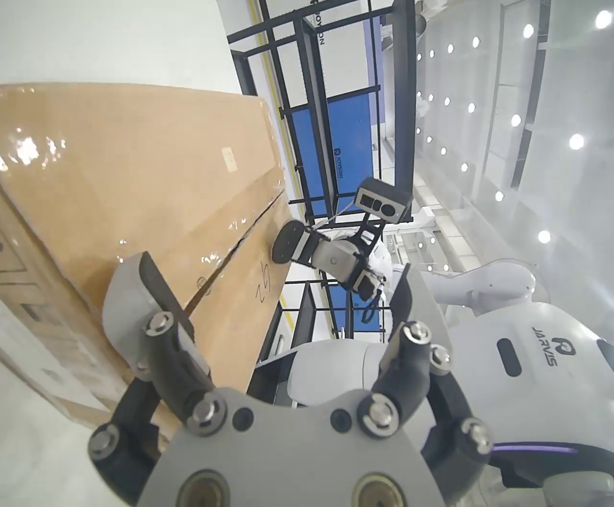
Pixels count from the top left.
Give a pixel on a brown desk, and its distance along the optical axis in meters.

I don't see the brown desk anywhere in the frame.

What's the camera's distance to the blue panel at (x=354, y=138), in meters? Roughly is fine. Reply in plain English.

Maybe 2.7 metres.

